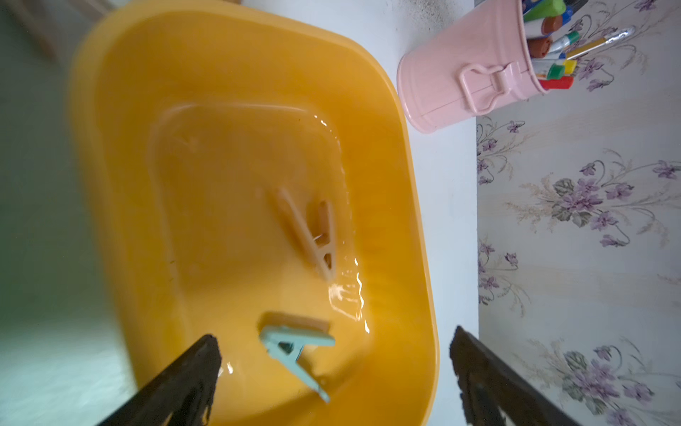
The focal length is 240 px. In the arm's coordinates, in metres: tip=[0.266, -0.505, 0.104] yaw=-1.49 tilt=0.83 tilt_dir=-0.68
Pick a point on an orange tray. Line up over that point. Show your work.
Orange tray: at (110, 184)
Going straight down, the gripper lands at: (261, 300)
Offset right in the image ≈ -0.073 m
Offset up in the image ≈ 0.058 m
Image right, in the arm's axes = (cos(yaw), sin(yaw)) = (cos(-1.49), sin(-1.49)) = (0.081, -0.997)
Image up, in the arm's axes = (-sin(yaw), cos(yaw)) = (0.997, 0.081)
Move = offset right × image right + offset up × image up = -0.073 × (0.081, -0.997) + 0.058 × (0.997, 0.081) = (0.052, 0.077) m
New position = tip + move = (0.266, -0.505) + (0.052, 0.077) = (0.318, -0.428) m
Length of the move = √(0.052² + 0.077²) = 0.093 m
Lined up before moving (within 0.02 m)? 0.093 ≥ 0.02, so no
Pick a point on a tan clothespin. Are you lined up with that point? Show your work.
Tan clothespin: at (325, 248)
Going straight down, the gripper lands at: (261, 300)
Offset right in the image ≈ 0.049 m
Offset up in the image ≈ 0.032 m
Image right, in the arm's axes = (cos(yaw), sin(yaw)) = (cos(-1.49), sin(-1.49)) = (0.081, -0.997)
Image up, in the arm's axes = (-sin(yaw), cos(yaw)) = (0.997, 0.081)
Move = offset right × image right + offset up × image up = 0.049 × (0.081, -0.997) + 0.032 × (0.997, 0.081) = (0.036, -0.046) m
New position = tip + move = (0.266, -0.505) + (0.036, -0.046) = (0.302, -0.551) m
Length of the move = √(0.036² + (-0.046)²) = 0.058 m
Lined up (within 0.02 m)? 0.058 ≥ 0.02, so no
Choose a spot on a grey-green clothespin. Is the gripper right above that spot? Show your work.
Grey-green clothespin: at (294, 350)
Going straight down, the gripper lands at: (261, 300)
Offset right in the image ≈ 0.022 m
Offset up in the image ≈ -0.034 m
Image right, in the arm's axes = (cos(yaw), sin(yaw)) = (cos(-1.49), sin(-1.49)) = (0.081, -0.997)
Image up, in the arm's axes = (-sin(yaw), cos(yaw)) = (0.997, 0.081)
Move = offset right × image right + offset up × image up = 0.022 × (0.081, -0.997) + (-0.034) × (0.997, 0.081) = (-0.032, -0.025) m
New position = tip + move = (0.266, -0.505) + (-0.032, -0.025) = (0.234, -0.530) m
Length of the move = √((-0.032)² + (-0.025)²) = 0.041 m
Lined up (within 0.02 m)? 0.041 ≥ 0.02, so no
